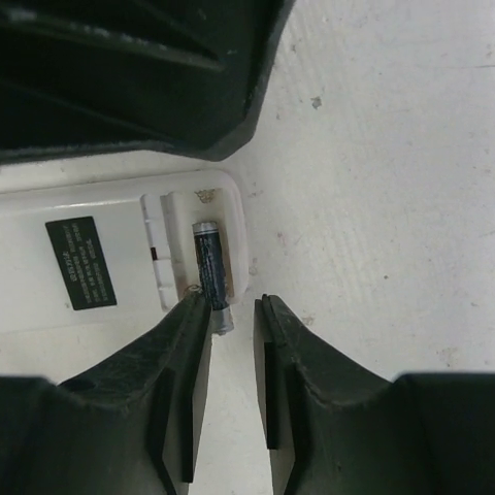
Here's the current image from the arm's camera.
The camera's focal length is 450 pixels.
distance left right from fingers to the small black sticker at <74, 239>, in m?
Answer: 0.056 m to the left.
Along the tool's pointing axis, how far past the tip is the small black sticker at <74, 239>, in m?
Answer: 0.022 m.
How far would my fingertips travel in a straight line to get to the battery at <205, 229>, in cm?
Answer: 3.1 cm.
